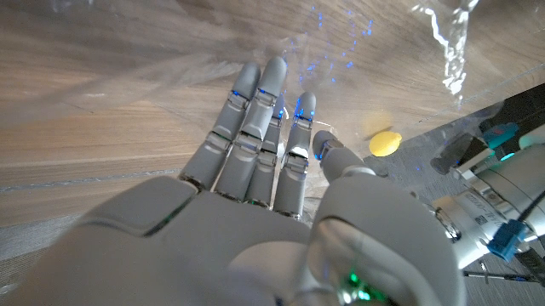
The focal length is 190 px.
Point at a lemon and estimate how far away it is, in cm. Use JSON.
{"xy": [385, 143], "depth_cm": 50.7}
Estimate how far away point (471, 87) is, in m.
0.351
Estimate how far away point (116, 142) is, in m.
0.211
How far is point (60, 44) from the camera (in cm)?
10.5
